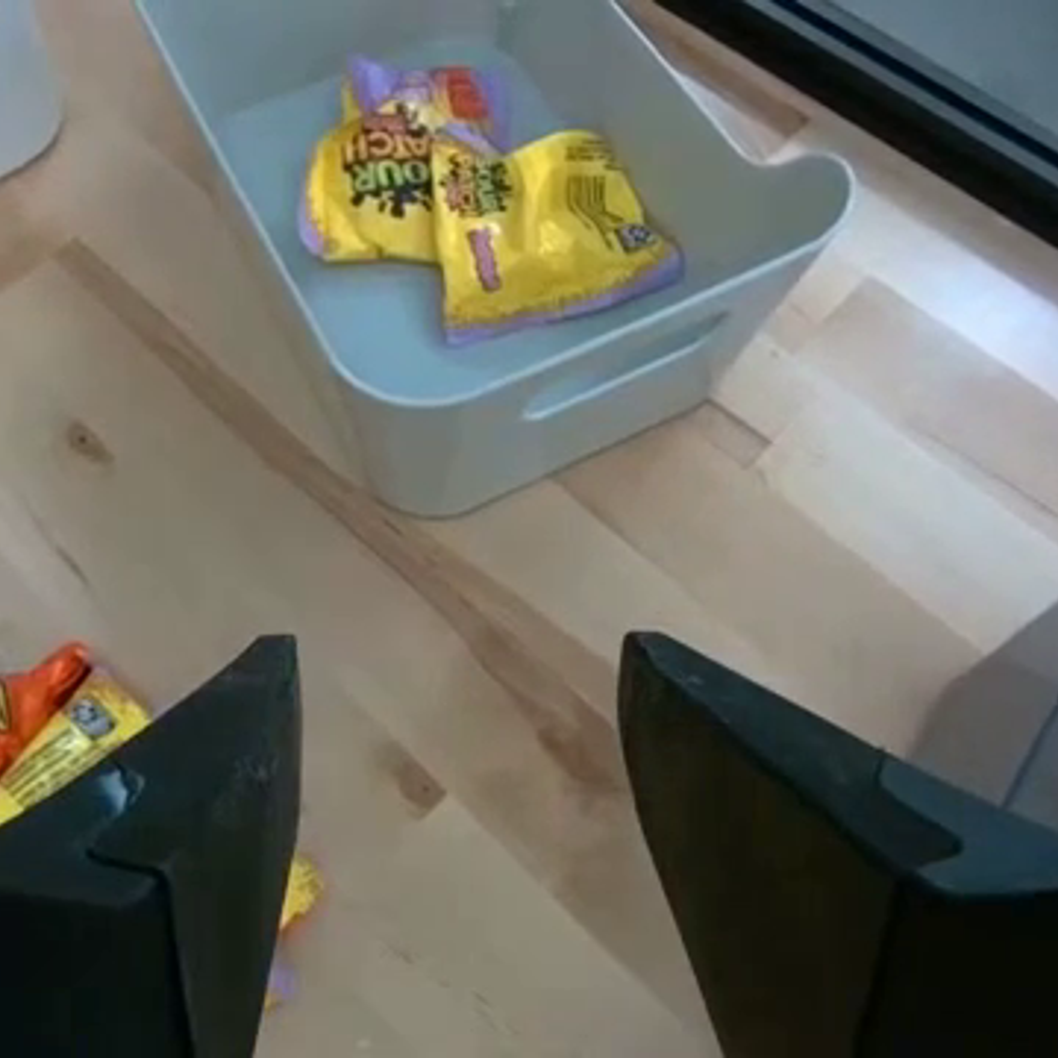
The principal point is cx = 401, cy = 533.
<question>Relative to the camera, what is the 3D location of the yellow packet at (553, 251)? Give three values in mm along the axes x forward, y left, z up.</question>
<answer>(296, -49, 85)</answer>
